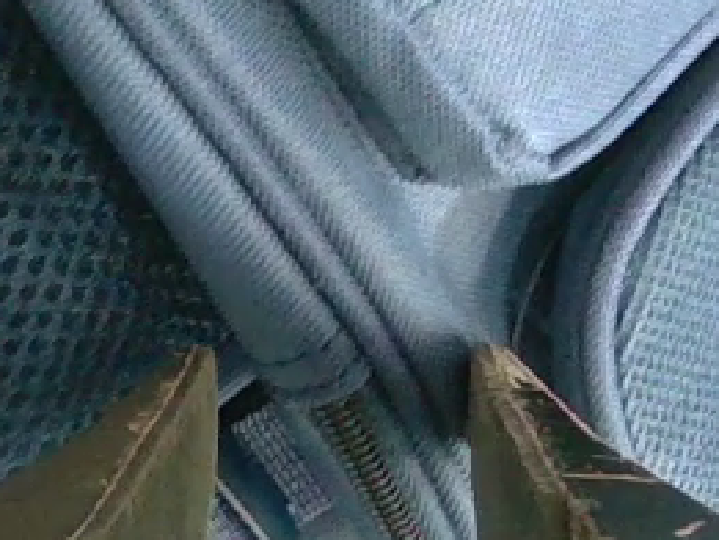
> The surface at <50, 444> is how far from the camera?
14.7 centimeters.
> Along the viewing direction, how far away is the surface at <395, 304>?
14.6 centimeters.
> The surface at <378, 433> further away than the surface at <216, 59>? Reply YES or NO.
YES.
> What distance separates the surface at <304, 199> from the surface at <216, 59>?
2.1 centimeters.
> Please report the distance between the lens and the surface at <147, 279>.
15.1 centimeters.
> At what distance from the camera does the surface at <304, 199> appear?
13.7 centimeters.
